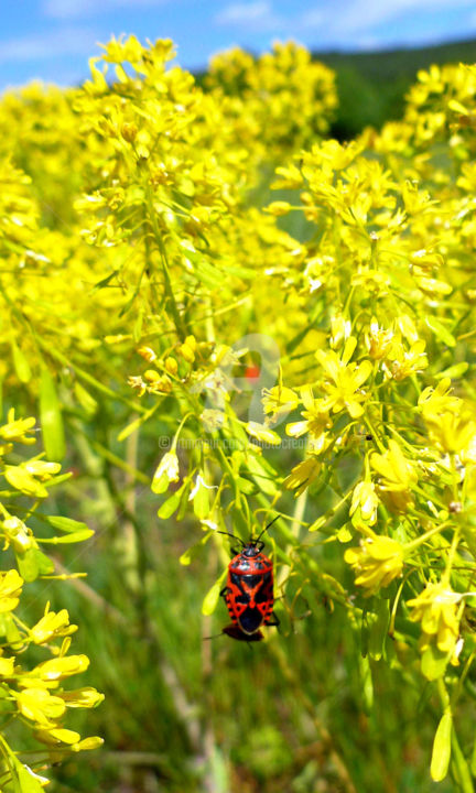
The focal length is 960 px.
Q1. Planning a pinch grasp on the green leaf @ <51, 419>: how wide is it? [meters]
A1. 0.003 meters.

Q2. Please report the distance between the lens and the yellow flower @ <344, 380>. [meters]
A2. 0.088 meters.

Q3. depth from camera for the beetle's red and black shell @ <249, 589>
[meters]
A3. 0.097 meters.

